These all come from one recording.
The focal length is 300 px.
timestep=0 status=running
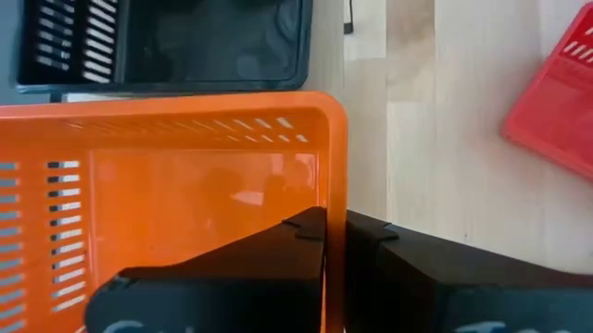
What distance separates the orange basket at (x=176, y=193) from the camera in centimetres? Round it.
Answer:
18 centimetres
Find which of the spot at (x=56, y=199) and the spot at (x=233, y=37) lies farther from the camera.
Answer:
The spot at (x=233, y=37)
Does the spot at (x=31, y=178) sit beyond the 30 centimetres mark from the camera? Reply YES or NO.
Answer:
NO
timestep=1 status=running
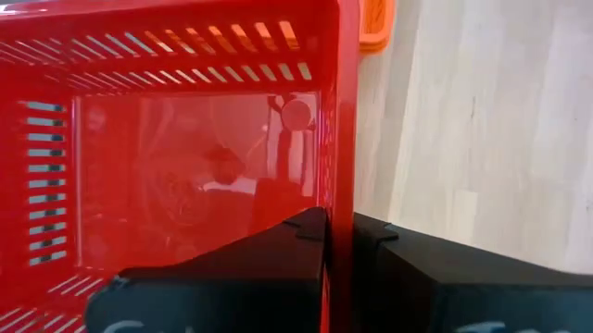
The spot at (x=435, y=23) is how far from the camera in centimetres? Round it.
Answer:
35 centimetres
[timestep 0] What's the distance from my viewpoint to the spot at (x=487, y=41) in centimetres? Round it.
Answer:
29 centimetres
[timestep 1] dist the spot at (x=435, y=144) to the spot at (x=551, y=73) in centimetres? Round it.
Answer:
15 centimetres
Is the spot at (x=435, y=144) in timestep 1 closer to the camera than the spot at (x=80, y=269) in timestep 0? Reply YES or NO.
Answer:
NO
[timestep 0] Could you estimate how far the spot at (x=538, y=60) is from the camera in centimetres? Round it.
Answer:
28 centimetres
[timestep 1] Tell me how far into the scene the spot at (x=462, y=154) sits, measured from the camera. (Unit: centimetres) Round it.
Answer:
34 centimetres
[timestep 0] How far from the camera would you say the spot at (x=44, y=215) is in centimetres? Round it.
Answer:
18 centimetres
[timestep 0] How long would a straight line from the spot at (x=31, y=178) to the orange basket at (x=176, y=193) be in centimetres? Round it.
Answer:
8 centimetres
